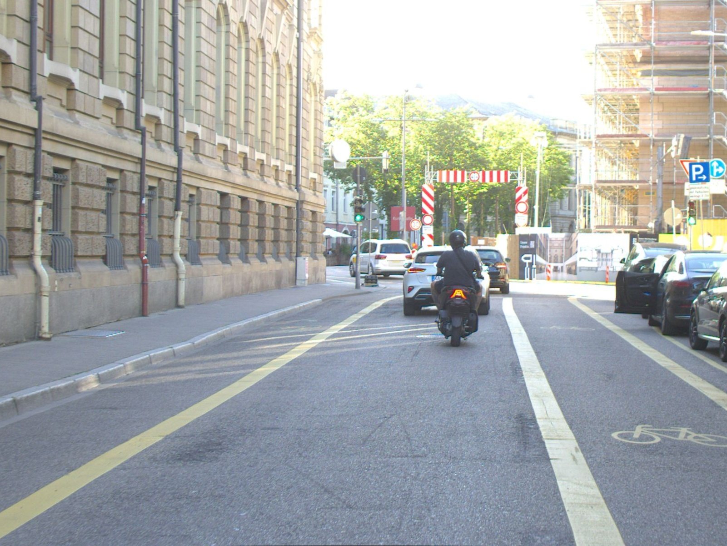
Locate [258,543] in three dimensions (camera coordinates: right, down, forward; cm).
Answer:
(-52, 135, 781)

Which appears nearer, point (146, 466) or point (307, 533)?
point (307, 533)

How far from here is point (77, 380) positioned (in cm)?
1684

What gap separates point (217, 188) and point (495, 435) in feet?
83.4

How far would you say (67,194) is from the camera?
80.9 ft

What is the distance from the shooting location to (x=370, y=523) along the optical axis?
8368 millimetres

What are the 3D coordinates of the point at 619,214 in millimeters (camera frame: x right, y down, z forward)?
(12725, -2896, 77517)

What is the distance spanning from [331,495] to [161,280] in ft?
69.8

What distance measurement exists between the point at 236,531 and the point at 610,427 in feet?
18.5

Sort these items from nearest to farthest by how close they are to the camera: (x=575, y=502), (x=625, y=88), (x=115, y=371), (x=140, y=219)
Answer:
(x=575, y=502) < (x=115, y=371) < (x=140, y=219) < (x=625, y=88)

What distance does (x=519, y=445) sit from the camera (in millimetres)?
11673

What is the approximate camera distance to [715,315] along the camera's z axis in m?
22.9

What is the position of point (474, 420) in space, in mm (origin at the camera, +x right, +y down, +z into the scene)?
(945, 1242, 13274)

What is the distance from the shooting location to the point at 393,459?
1076 cm

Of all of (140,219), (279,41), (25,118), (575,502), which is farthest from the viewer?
(279,41)

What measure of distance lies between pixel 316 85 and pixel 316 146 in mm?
2119

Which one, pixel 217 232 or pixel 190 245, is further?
pixel 217 232

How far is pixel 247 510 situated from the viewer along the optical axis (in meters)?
8.80

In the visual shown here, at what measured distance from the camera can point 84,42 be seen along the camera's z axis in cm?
2520

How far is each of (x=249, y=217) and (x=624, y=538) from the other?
111 feet

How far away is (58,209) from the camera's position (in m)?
23.2

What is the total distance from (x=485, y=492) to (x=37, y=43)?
14.6 m

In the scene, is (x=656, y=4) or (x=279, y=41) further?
(x=656, y=4)
